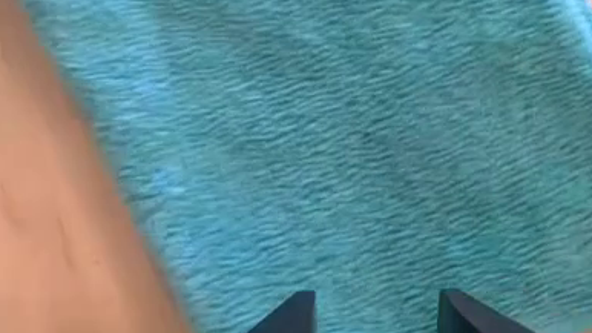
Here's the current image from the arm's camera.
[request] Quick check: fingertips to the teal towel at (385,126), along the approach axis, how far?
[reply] 5.3 centimetres
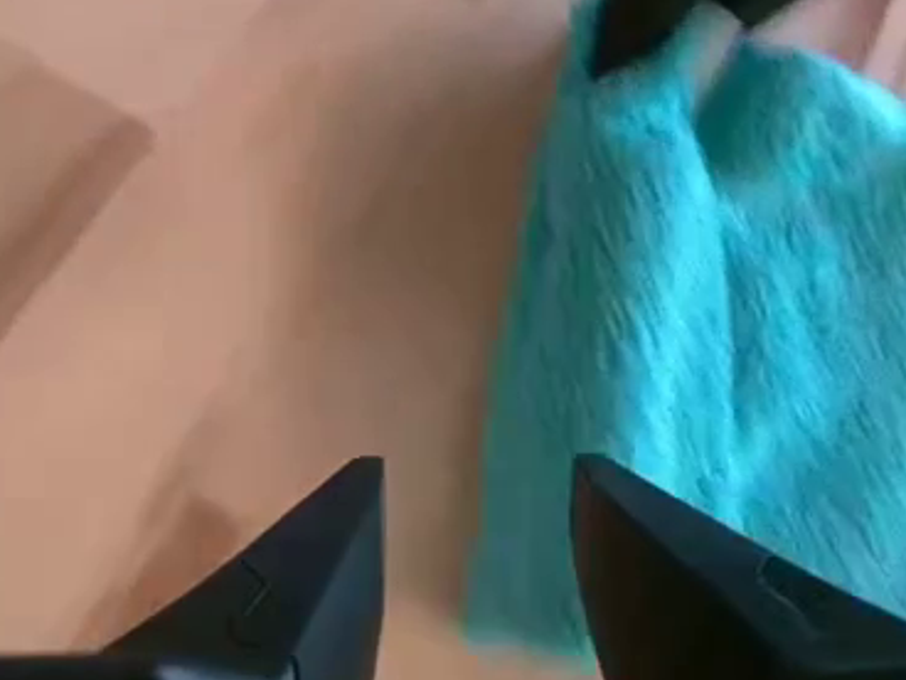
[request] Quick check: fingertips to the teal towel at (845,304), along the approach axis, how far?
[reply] 8.4 centimetres
